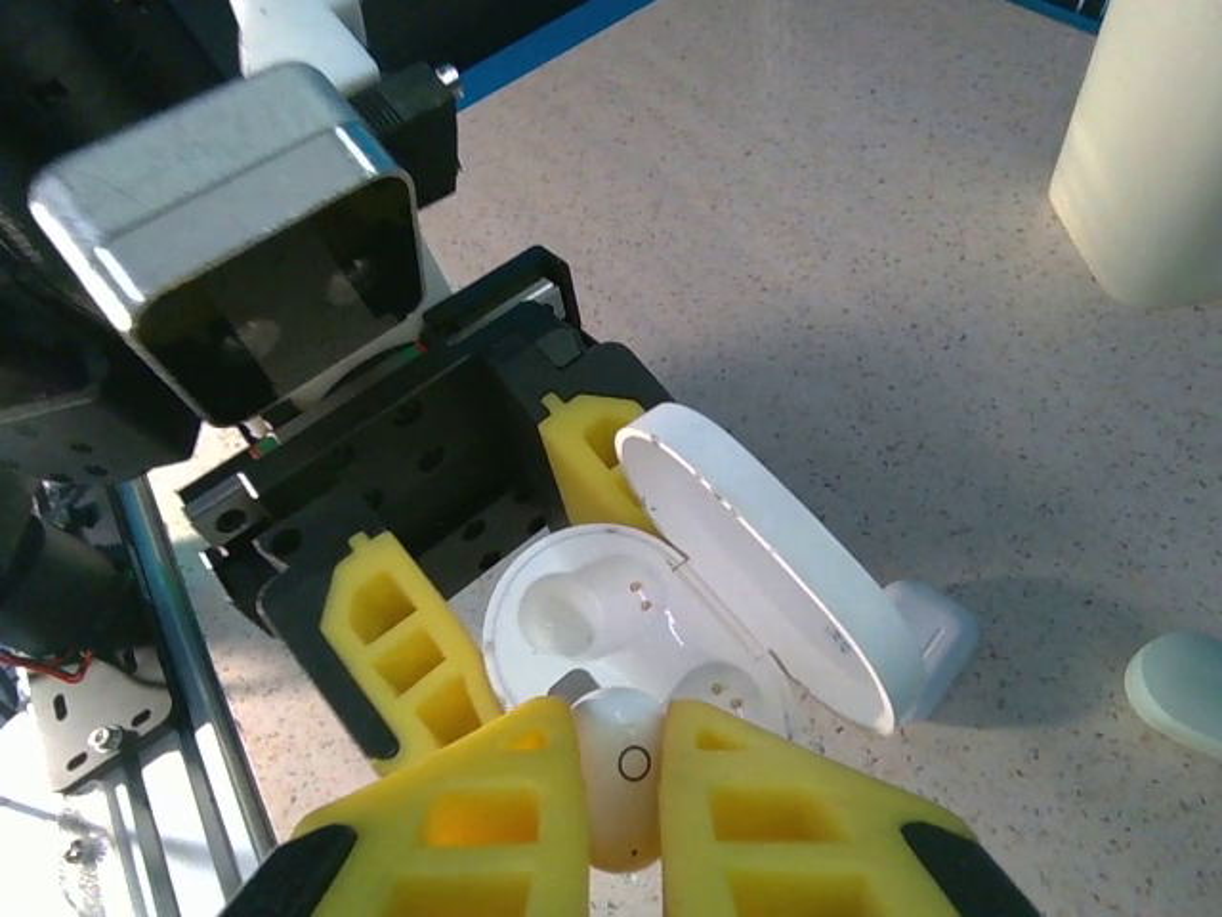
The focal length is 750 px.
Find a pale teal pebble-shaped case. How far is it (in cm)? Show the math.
Position in the image: (1175, 688)
Edge pixels: (1173, 633), (1173, 738)
Apparent size = 738 - 633 = 105 px
True size ~ 4.0 cm
Depth = focal length * true size / apparent size = 750 * 4.0 / 105 = 28.6 cm
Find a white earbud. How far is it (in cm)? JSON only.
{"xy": [621, 774], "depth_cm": 8.6}
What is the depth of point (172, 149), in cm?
9.2
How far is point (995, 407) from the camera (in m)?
0.389
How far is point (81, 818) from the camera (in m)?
0.363
